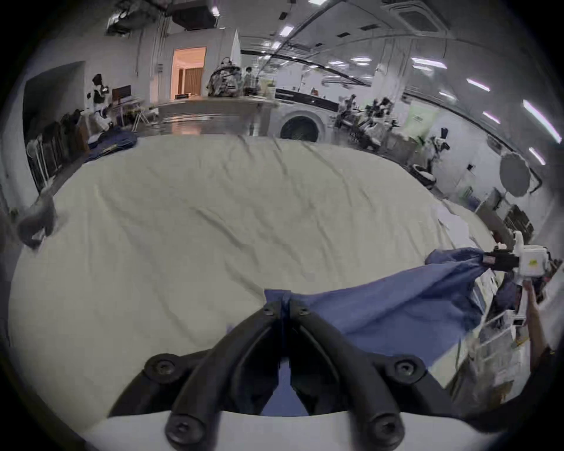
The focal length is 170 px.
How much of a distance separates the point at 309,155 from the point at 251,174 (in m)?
0.341

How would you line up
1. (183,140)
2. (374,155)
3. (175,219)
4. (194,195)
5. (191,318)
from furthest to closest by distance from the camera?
(374,155)
(183,140)
(194,195)
(175,219)
(191,318)

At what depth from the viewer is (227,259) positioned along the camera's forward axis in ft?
0.850

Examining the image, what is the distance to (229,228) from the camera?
0.305 meters

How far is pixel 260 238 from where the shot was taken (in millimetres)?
305

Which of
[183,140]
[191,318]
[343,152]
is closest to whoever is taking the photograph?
[191,318]

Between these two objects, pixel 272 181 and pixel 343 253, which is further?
pixel 272 181

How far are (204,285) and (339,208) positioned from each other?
36.8cm

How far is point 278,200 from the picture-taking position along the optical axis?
1.301ft

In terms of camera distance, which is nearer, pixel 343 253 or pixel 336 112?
pixel 343 253

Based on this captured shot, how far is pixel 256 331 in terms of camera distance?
0.072 metres

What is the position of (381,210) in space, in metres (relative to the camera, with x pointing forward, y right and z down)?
(0.476, 0.317, -0.050)

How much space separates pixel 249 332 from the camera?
0.071 m

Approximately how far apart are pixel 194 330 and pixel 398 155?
591.6 centimetres

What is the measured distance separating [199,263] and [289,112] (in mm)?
1351

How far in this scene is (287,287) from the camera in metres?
0.249

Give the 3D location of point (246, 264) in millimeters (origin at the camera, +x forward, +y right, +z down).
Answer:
(261, -58, 63)

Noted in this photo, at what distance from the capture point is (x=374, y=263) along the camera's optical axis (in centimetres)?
31.9

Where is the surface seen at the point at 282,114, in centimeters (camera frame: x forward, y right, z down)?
(115.7, 0.3, -90.3)

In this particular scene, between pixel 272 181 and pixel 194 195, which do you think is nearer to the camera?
pixel 194 195

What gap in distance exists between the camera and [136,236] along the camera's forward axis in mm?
236

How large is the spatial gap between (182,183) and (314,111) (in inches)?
50.29

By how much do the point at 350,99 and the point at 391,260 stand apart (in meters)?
7.190
